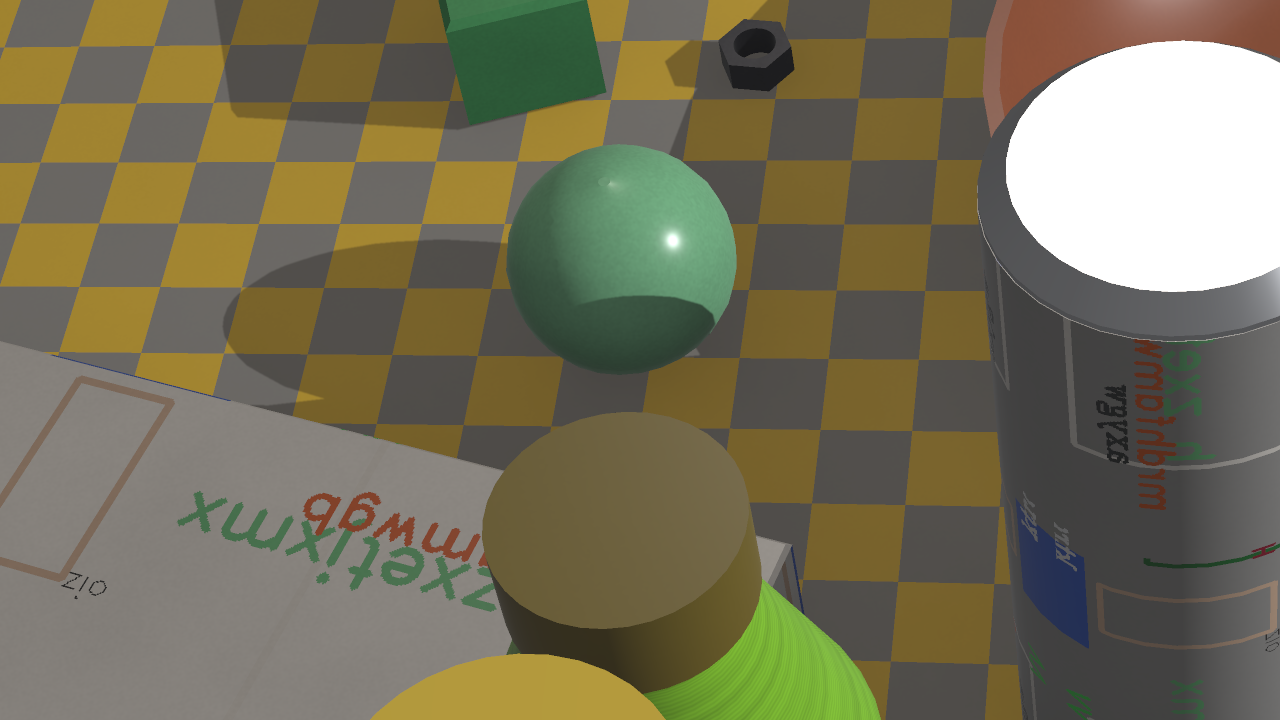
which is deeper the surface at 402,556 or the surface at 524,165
It would be the surface at 524,165.
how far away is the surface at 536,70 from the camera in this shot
Maybe 62.1cm.
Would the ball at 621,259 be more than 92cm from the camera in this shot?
No.
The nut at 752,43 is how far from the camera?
63.0cm.
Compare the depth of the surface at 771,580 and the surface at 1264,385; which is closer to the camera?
The surface at 1264,385 is closer to the camera.
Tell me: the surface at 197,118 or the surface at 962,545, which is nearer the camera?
The nearer one is the surface at 962,545.
